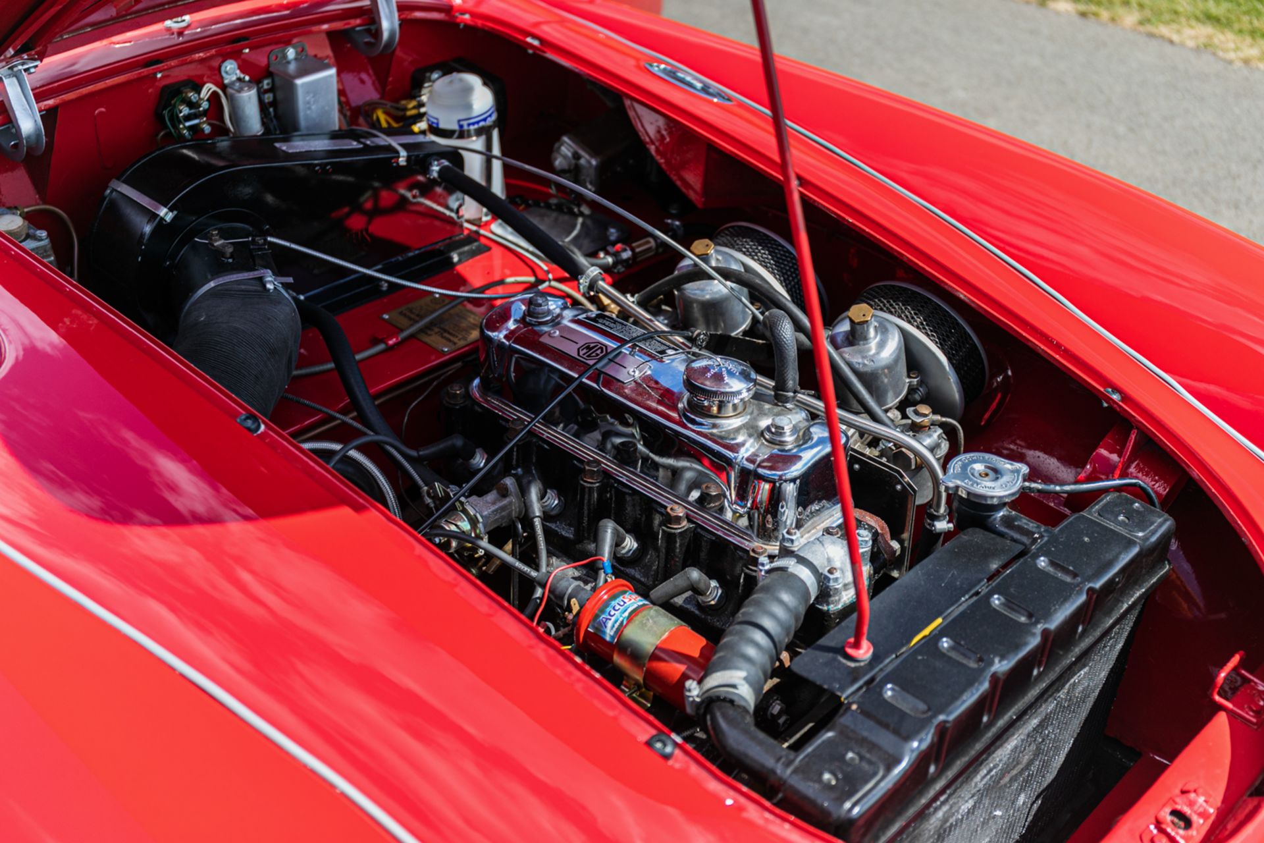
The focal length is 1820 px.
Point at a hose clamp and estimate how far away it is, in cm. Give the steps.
Location: (232, 277)
Opposite edges: (185, 299), (292, 278)
Apparent span = √((292 - 185)² + (299 - 278)²) = 109 px
Physical span ≈ 10.7 cm
Distance = focal length · physical span / apparent span = 1820 · 10.7 / 109 = 178.7 cm
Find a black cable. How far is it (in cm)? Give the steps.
Location: (542, 415)
Opposite edges: (421, 529), (686, 331)
Apparent span = √((686 - 421)² + (529 - 331)²) = 331 px
Physical span ≈ 30.0 cm
Distance = focal length · physical span / apparent span = 1820 · 30.0 / 331 = 165.0 cm
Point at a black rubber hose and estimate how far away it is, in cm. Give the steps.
Location: (794, 317)
Opposite edges: (685, 269), (893, 423)
Apparent span = √((893 - 685)² + (423 - 269)²) = 259 px
Physical span ≈ 25.0 cm
Distance = focal length · physical span / apparent span = 1820 · 25.0 / 259 = 175.7 cm
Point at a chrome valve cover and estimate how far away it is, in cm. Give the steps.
Location: (673, 406)
Opposite edges: (486, 317), (835, 494)
Apparent span = √((835 - 486)² + (494 - 317)²) = 391 px
Physical span ≈ 34.5 cm
Distance = focal length · physical span / apparent span = 1820 · 34.5 / 391 = 160.6 cm
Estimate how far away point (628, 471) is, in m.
1.628
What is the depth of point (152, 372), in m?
1.537
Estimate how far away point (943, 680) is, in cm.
136.8
